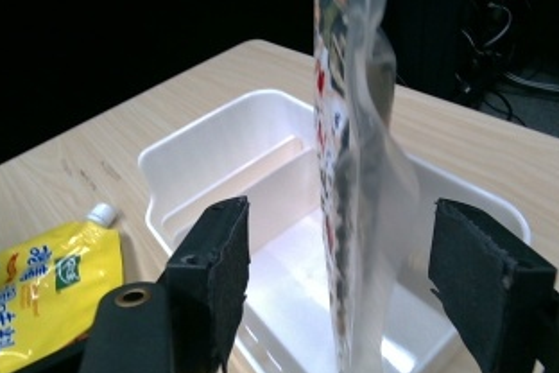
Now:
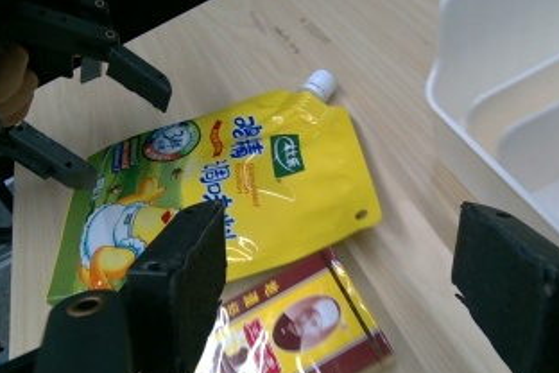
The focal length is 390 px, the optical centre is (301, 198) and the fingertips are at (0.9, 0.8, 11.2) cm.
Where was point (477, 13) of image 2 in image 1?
[169, 164]
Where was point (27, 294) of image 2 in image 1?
out of view
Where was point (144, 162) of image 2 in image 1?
out of view
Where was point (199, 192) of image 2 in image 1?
out of view
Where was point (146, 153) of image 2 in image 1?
out of view
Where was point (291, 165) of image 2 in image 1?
[69, 279]
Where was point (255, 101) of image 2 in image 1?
[51, 232]
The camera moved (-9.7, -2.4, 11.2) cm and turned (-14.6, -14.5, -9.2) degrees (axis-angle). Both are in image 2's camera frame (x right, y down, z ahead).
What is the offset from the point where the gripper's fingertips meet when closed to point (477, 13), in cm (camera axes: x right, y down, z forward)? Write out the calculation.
Match in image 1: (169, 164)
Lens distortion: small
With the camera's turn undone = (169, 164) rotated by (14.6, 14.5, 9.2) degrees = (283, 50)
Disparity in x = 283 - 477 = -194 px
Pixels from centre = 283 - 301 = -18 px
Depth = (focal length * move right - pixels from centre * move ahead) / disparity = (390 * (-9.7) - (-18) * 11.2) / (-194) = (-3783 - (-201.6)) / (-194) = -3581.4 / (-194) = 18.5 cm
Right of the camera = (x - centre x) * depth / focal length = (477 - 301) * 18.5 / 390 = 8.3 cm
Down from the camera = (y - centre y) * depth / focal length = (13 - 198) * 18.5 / 390 = -8.8 cm
Offset = (right, down, depth) - fingertips = (8.3, -8.8, 18.5) - (0.9, 0.8, 11.2) = (7.4, -9.6, 7.3) cm
If I closed now, would that point be between the fingertips? no
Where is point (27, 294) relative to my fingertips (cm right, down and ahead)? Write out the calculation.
Match in image 1: out of view, so can't triangulate
Depth ≈ 25.5 cm
Right of the camera ≈ -18.1 cm
Down from the camera ≈ 6.4 cm
Offset = (right, down, depth) - fingertips = (-18.1, 6.4, 25.5) - (0.9, 0.8, 11.2) = (-19.0, 5.6, 14.3) cm
If I closed now, would that point be between the fingertips? no
